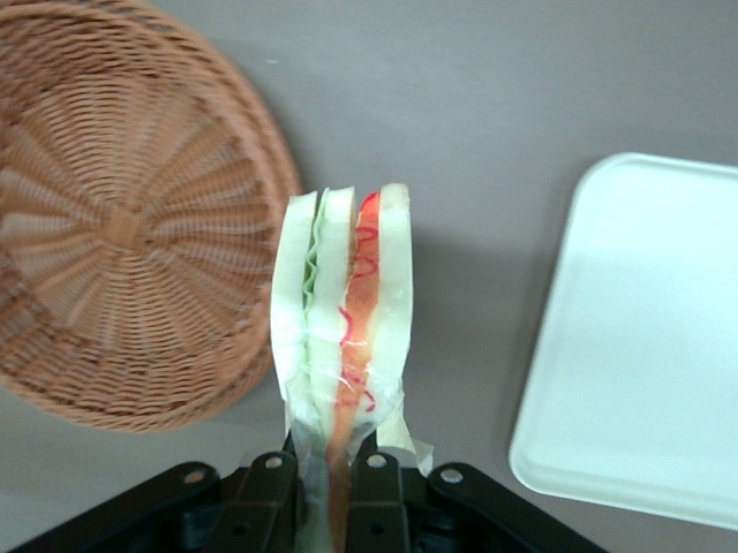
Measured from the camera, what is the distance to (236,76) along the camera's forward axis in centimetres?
25.8

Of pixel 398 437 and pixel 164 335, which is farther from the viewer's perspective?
pixel 164 335

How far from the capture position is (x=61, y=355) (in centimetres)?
35.3

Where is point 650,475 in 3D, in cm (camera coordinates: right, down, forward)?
(22.2, 15.4, 35.4)

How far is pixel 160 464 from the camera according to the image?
0.402m

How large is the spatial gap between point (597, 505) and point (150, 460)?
0.390m

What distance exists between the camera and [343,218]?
166 mm

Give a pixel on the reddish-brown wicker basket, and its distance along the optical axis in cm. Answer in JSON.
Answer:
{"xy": [114, 218], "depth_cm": 33.4}

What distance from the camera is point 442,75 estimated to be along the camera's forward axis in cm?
30.1

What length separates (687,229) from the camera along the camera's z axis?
30.7 centimetres

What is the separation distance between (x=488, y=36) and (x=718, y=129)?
16.3cm

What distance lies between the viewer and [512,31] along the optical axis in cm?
29.1

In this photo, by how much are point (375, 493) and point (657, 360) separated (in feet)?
1.031

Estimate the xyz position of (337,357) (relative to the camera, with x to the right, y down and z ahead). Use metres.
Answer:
(-0.010, 0.023, 0.134)

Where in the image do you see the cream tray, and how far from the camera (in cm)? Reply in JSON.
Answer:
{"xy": [647, 346], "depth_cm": 33.0}

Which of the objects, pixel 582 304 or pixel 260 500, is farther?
pixel 582 304

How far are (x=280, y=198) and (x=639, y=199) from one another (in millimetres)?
242

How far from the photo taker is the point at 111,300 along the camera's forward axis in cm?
35.1

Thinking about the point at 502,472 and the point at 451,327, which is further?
the point at 502,472
